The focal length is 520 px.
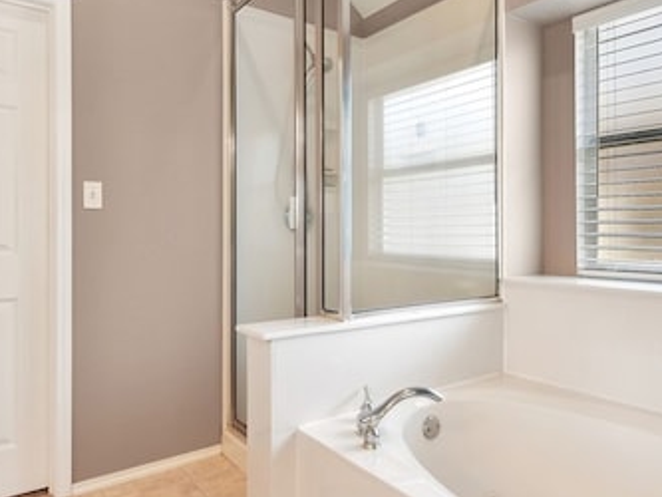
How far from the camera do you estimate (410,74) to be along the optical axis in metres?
2.07

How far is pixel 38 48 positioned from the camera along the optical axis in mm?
2092

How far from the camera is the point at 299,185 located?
6.56ft

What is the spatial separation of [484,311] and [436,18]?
4.05 feet

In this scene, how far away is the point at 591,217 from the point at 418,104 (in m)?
0.86

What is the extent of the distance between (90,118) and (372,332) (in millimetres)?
1437

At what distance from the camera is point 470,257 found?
83.5 inches

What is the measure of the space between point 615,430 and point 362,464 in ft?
2.73

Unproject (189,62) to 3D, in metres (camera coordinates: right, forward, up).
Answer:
(-0.63, 2.37, 0.86)

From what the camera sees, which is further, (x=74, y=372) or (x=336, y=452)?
(x=74, y=372)

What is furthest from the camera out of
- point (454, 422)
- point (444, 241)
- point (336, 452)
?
point (444, 241)

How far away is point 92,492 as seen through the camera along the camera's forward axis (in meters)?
2.20

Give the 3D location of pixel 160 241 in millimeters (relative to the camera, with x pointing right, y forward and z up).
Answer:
(-740, 2343, 40)

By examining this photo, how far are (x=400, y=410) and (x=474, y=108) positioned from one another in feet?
4.16

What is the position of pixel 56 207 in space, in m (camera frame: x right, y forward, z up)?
(-1.05, 2.09, 0.17)

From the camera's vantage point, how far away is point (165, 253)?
2360 millimetres

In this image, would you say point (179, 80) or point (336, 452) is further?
point (179, 80)

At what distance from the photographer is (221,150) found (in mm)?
2477

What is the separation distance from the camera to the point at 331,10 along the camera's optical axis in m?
1.79

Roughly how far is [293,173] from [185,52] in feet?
2.74

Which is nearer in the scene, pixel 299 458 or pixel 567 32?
pixel 299 458

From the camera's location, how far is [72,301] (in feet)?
7.03

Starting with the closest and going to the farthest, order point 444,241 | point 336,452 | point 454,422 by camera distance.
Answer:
point 336,452
point 454,422
point 444,241
